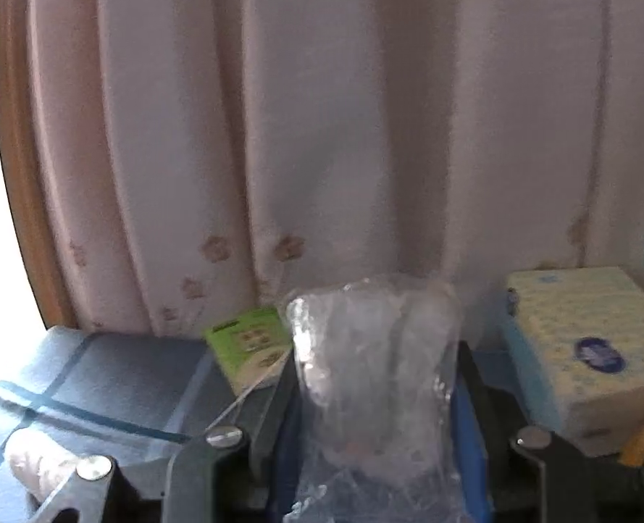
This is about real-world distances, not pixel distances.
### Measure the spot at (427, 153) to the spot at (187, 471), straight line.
21.3 centimeters

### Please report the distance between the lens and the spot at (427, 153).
24.0 centimeters

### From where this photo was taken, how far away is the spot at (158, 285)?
29.4 centimeters

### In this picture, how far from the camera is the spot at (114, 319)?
31.6 centimeters

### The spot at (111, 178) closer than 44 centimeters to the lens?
yes

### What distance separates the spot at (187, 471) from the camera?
7.1 centimeters

